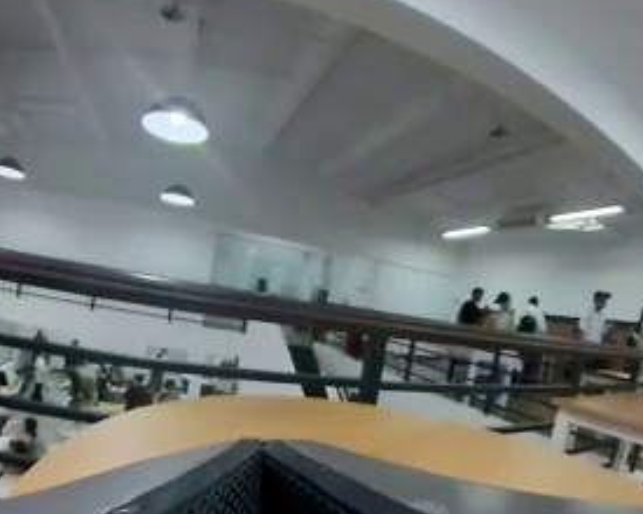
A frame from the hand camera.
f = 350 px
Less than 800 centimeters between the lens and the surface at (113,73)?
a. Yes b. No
a. Yes
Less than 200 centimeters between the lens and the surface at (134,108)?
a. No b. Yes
a. No
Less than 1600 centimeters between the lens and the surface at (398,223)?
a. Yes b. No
a. Yes
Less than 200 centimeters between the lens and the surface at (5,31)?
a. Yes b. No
b. No
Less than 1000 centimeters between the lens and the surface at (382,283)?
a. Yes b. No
a. Yes
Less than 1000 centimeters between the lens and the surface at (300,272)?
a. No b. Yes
b. Yes
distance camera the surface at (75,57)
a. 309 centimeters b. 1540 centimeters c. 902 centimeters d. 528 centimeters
a. 309 centimeters
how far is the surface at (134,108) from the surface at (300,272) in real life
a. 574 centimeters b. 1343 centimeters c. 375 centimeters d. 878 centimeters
c. 375 centimeters
